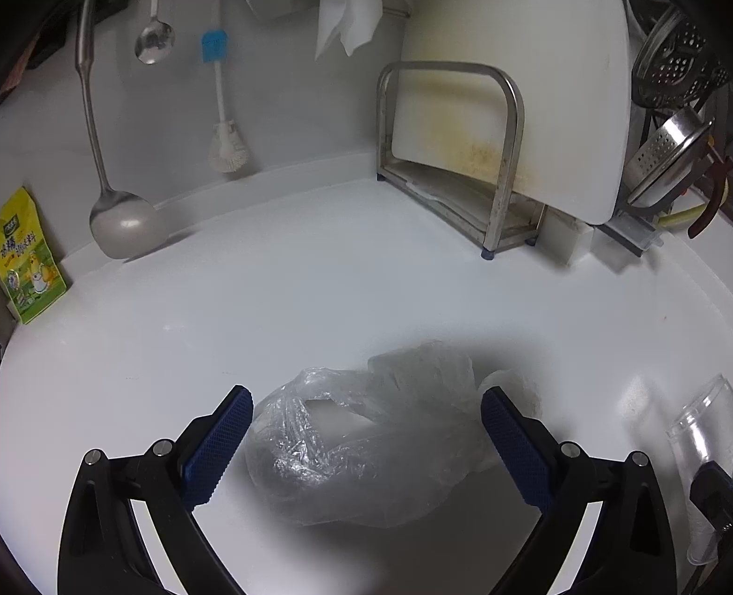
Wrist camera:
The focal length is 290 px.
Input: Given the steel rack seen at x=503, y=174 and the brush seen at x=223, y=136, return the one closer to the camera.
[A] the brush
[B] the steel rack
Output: B
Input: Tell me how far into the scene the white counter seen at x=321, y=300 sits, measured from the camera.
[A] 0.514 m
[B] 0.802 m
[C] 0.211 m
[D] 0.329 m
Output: C
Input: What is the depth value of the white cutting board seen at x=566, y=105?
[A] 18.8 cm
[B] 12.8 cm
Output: B
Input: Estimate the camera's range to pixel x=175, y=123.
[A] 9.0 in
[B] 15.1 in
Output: A
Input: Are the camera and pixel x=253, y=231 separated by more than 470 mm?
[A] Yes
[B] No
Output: B
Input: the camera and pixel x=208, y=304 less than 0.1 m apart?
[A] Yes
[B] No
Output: B
